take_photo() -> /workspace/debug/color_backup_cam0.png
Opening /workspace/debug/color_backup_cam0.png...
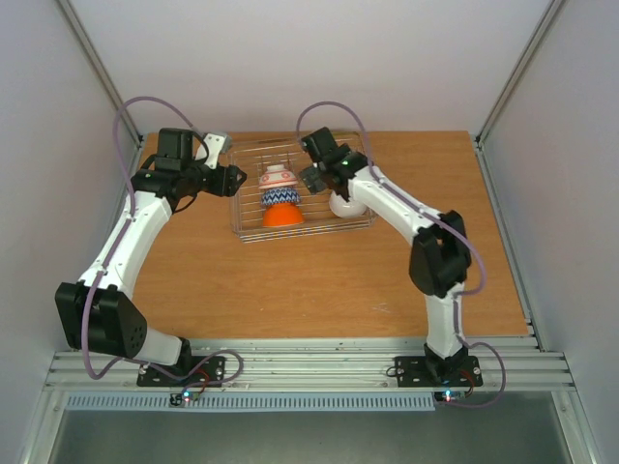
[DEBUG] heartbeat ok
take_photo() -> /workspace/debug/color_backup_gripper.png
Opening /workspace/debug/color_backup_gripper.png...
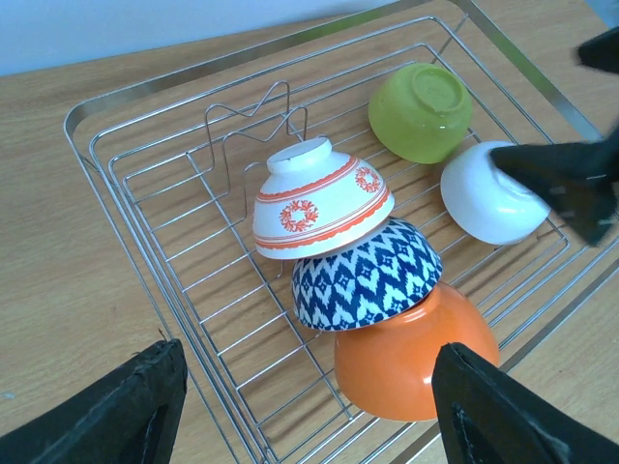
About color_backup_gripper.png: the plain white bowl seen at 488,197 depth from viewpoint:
13.7 in
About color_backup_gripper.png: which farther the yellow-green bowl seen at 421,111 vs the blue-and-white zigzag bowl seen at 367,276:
the yellow-green bowl
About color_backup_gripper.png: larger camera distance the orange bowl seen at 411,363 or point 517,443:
the orange bowl seen at 411,363
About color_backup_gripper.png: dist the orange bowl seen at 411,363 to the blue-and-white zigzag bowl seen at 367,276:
2.3 in
